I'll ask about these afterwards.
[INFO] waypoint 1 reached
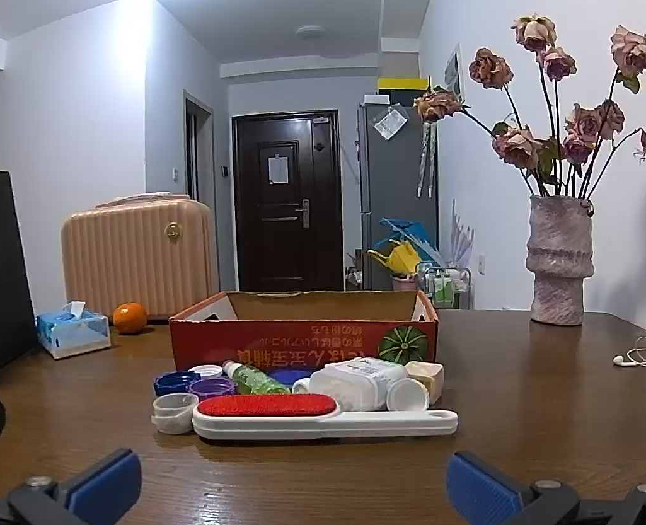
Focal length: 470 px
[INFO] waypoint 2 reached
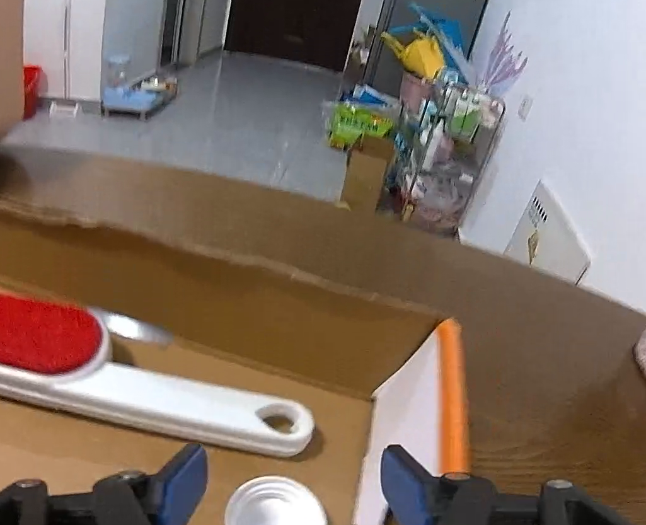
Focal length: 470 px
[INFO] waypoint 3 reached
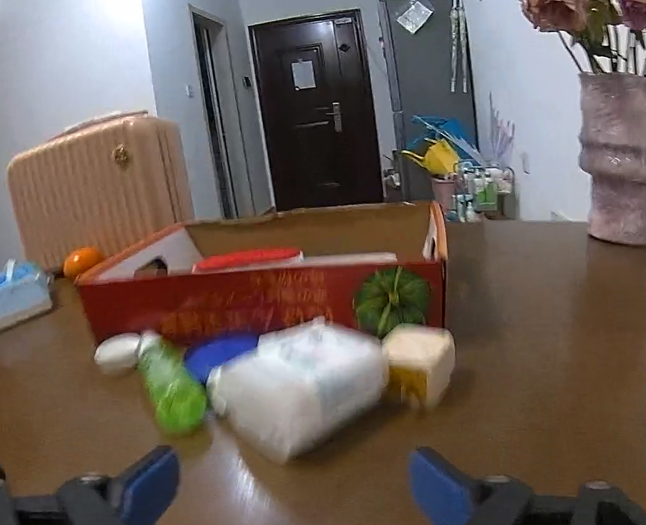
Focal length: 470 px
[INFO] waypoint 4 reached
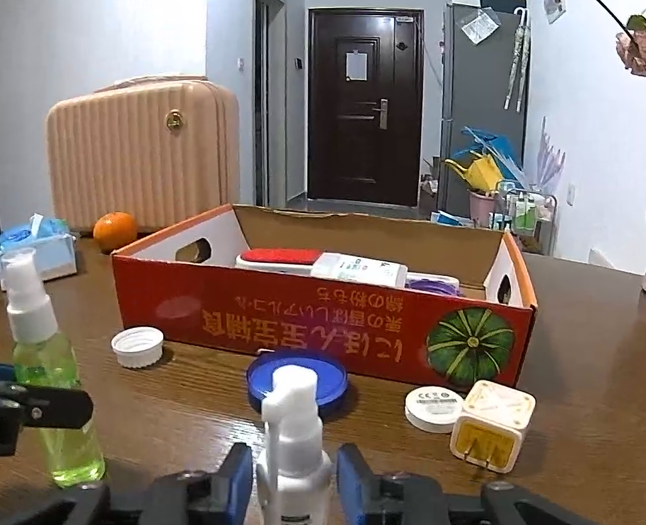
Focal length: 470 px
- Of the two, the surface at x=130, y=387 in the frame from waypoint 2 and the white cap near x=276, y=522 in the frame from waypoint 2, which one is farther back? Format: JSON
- {"estimate": "surface at x=130, y=387 in the frame from waypoint 2"}
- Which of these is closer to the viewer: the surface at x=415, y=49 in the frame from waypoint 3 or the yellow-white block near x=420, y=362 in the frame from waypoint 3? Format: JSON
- {"estimate": "yellow-white block near x=420, y=362 in the frame from waypoint 3"}
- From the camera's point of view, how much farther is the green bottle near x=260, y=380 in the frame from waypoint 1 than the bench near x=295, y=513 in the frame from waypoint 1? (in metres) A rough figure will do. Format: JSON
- {"estimate_m": 0.18}
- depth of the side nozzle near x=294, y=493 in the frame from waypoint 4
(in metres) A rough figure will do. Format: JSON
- {"estimate_m": 0.12}
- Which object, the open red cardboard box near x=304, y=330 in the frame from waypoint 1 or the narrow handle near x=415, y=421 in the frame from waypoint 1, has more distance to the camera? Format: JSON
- {"estimate": "open red cardboard box"}
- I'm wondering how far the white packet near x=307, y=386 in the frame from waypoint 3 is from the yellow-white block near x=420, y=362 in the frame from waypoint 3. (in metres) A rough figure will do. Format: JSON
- {"estimate_m": 0.07}
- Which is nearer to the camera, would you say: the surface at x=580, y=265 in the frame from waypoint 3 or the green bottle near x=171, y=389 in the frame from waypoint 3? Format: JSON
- {"estimate": "green bottle near x=171, y=389 in the frame from waypoint 3"}
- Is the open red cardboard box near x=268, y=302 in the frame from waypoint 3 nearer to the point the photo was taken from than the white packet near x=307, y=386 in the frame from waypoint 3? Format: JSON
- {"estimate": false}
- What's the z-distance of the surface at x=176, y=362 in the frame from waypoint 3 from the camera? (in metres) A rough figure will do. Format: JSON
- {"estimate_m": 0.31}
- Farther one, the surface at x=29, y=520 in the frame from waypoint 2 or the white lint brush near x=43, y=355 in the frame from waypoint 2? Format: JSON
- {"estimate": "white lint brush near x=43, y=355 in the frame from waypoint 2"}
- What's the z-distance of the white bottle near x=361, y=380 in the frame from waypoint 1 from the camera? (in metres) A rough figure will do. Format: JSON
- {"estimate_m": 0.42}
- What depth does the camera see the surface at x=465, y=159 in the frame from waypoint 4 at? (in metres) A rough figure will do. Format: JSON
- {"estimate_m": 2.84}
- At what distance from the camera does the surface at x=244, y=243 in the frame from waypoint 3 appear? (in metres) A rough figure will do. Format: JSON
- {"estimate_m": 0.59}
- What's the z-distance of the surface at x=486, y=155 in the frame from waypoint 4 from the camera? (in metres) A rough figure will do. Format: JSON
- {"estimate_m": 2.62}
